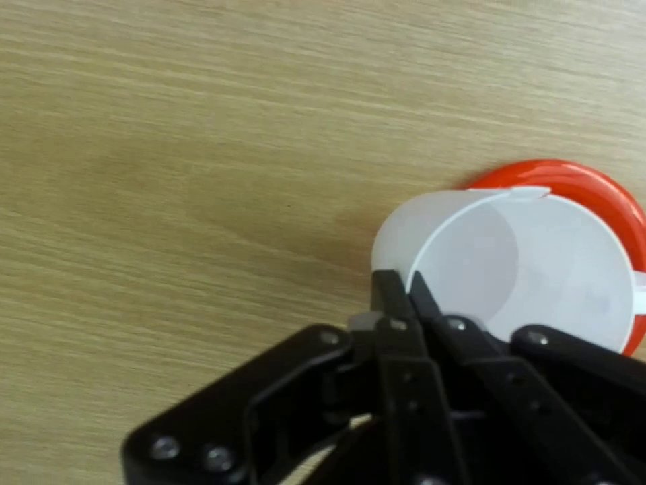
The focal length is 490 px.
Check which of the surface at (451, 337) and the surface at (467, 270) is farther from the camera. -> surface at (467, 270)
Quick one: depth of the wood-grained table @ (151, 202)? Measure in mm. No need to be exact. Digits only. -> 259
Tell me the distance from the viewpoint to the white mug @ (507, 252). Measure in mm. No need to be exact. Digits only. -> 216
